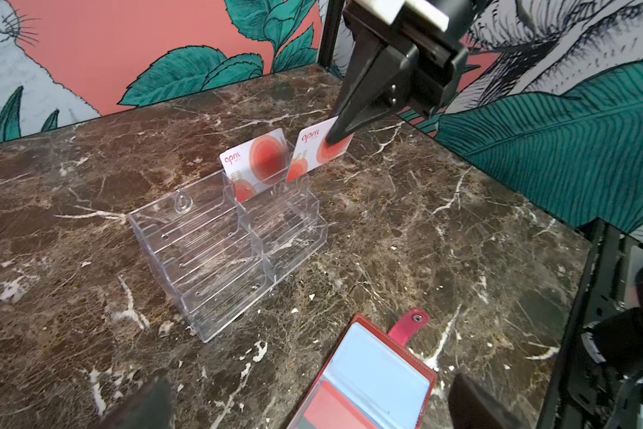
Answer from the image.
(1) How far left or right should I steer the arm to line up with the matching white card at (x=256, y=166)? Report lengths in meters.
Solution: left: 0.055 m
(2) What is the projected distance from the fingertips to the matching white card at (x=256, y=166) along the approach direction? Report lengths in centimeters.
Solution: approximately 27.0 cm
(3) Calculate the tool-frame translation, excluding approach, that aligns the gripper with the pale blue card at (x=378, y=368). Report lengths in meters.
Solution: right: 0.079 m / down: 0.171 m
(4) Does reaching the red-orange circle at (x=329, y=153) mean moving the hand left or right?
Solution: right
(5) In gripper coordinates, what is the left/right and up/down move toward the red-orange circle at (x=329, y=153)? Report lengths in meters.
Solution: right: 0.026 m / up: 0.024 m
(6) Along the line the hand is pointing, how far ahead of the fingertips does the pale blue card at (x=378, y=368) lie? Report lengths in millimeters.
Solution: approximately 144 mm
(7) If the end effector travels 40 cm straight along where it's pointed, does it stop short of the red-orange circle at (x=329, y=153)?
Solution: nope
